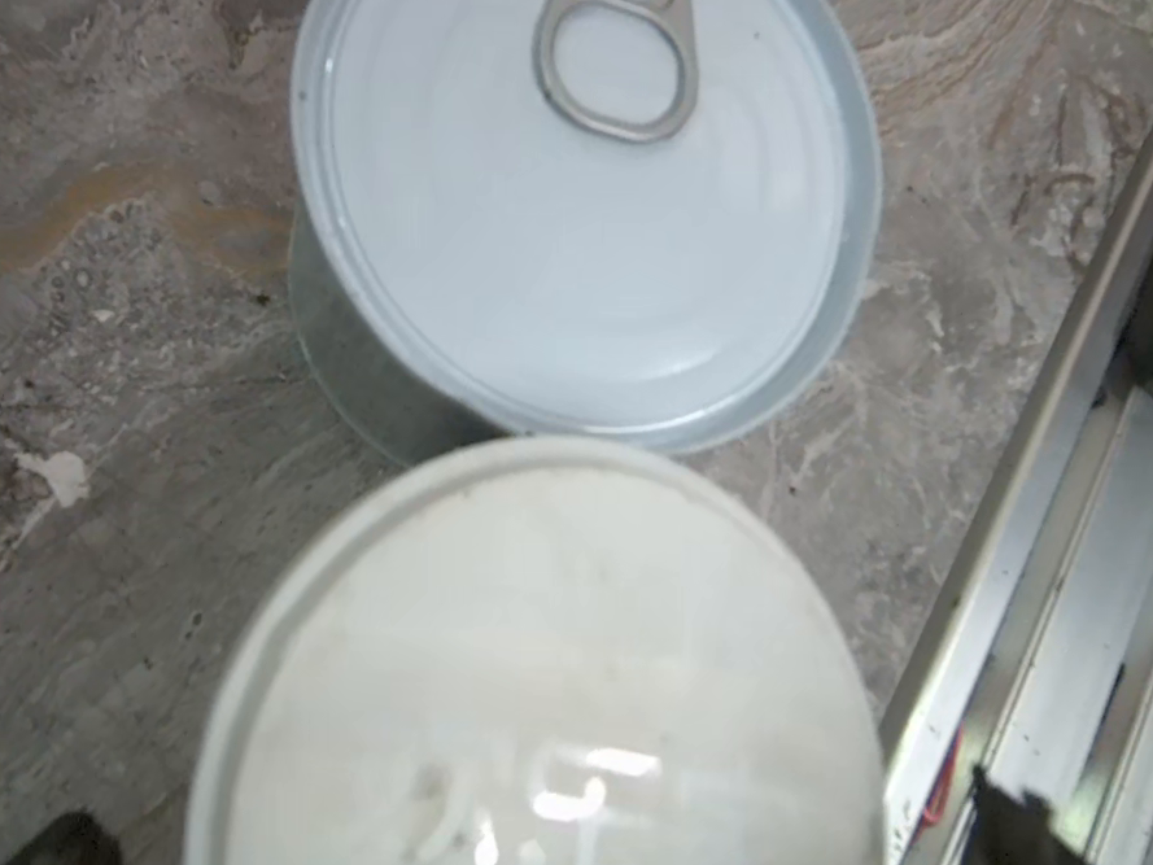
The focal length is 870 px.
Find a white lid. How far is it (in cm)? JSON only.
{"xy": [534, 859], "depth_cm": 7.6}
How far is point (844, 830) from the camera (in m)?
0.083
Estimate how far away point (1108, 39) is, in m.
0.224
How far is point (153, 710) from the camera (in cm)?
13.6
